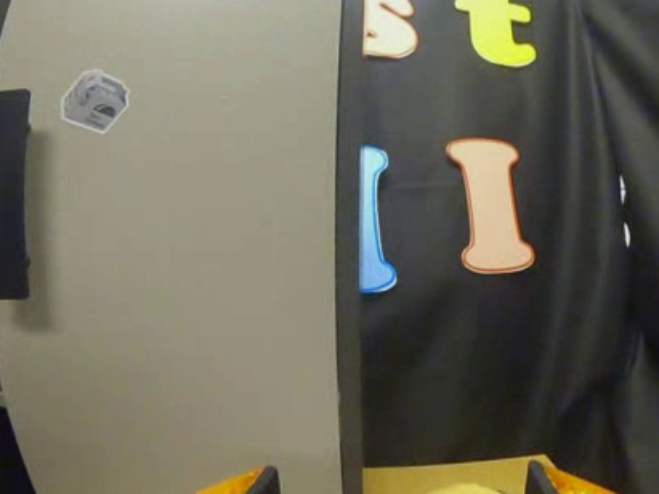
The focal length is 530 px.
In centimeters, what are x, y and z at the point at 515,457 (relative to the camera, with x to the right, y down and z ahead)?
(37.2, 49.7, 92.6)

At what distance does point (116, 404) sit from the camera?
0.315 metres

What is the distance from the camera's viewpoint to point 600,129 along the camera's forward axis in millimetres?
968

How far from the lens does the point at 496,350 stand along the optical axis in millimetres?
965

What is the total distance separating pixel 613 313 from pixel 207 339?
895 mm

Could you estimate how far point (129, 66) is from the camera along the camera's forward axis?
27.9cm

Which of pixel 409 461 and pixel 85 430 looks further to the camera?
pixel 409 461

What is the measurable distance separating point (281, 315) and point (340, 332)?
0.046 meters

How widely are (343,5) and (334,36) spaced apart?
32 millimetres

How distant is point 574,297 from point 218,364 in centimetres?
86.2

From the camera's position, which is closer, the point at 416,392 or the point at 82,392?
the point at 82,392

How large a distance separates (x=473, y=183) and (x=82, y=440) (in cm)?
85.0

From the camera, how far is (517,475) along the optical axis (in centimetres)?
82.8

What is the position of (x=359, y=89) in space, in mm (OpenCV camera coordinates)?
(19, -127, 347)

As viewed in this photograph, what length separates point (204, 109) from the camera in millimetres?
303

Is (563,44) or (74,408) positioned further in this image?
(563,44)

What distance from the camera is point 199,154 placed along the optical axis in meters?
0.307

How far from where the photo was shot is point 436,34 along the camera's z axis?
985mm

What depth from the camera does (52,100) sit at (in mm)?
265

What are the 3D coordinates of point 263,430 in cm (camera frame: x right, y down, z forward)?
(-5.1, 15.1, 35.1)

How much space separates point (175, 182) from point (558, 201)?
89.3 cm
